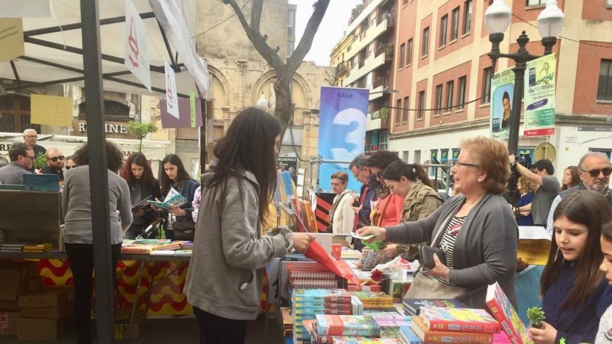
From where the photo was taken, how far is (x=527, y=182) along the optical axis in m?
6.46

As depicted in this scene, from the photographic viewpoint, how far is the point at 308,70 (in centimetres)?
2741

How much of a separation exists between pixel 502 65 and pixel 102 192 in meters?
18.0

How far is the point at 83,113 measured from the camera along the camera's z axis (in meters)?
20.1

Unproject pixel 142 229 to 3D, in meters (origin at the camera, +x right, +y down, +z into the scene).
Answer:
(-2.13, 0.75, 5.03)

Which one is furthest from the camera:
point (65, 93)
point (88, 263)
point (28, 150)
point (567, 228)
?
point (65, 93)

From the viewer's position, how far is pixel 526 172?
4.55 m

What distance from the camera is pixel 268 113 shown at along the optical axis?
6.35 feet

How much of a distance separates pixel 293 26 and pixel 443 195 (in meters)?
27.8

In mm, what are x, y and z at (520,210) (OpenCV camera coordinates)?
(3387, 604, 6094)

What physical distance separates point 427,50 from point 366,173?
65.0ft

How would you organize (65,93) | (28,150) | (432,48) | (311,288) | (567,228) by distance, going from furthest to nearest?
(432,48) > (65,93) > (28,150) > (311,288) > (567,228)

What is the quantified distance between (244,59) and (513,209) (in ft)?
78.4

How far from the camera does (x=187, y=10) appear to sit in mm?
4484

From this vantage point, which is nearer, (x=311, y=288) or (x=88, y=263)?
(x=311, y=288)

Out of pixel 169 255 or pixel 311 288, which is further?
pixel 169 255

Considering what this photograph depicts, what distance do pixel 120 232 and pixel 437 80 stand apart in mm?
21235

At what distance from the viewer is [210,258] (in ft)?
6.09

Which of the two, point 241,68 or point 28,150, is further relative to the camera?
point 241,68

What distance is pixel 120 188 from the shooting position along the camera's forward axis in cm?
350

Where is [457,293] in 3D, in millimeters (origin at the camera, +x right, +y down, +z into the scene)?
(823, 661, 2092)

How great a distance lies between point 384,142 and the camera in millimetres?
30734

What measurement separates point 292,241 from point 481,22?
18802 mm
